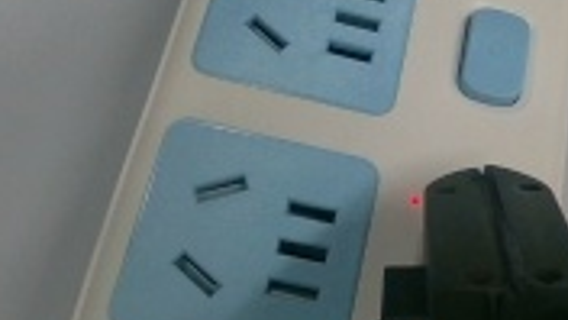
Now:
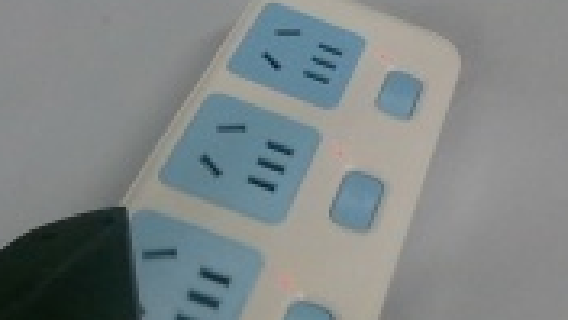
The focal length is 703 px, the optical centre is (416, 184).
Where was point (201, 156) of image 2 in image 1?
[178, 257]
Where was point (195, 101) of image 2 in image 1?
[146, 145]
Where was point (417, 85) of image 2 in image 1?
[520, 34]
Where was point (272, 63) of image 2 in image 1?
[270, 36]
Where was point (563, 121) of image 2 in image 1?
out of view
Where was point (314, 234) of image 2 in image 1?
out of view
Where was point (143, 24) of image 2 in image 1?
out of view
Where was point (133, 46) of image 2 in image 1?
[35, 10]
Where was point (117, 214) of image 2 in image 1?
on the gripper
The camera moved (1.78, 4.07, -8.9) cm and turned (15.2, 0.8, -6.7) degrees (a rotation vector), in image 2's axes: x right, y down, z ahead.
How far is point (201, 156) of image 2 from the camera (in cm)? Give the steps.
In image 1: (178, 257)
Lens distortion: small
Without the rotation = (178, 257) rotated by (-15.2, -0.8, 6.7) degrees = (133, 424)
Disparity in y = 424 - 156 = 268 px
Pixels from centre = 424 - 184 = 240 px
Depth = (focal length * move down - pixels from centre * move ahead) / disparity = (703 * 4.07 - 240 * (-8.9)) / 268 = (2861.21 - (-2136)) / 268 = 4997.21 / 268 = 18.6 cm
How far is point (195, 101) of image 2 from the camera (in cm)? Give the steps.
In image 1: (146, 145)
Lens distortion: small
Without the rotation = (146, 145) rotated by (-15.2, -0.8, 6.7) degrees = (126, 301)
Disparity in y = 301 - 101 = 200 px
Pixels from centre = 301 - 184 = 117 px
Depth = (focal length * move down - pixels from centre * move ahead) / disparity = (703 * 4.07 - 117 * (-8.9)) / 200 = (2861.21 - (-1041.3)) / 200 = 3902.51 / 200 = 19.5 cm
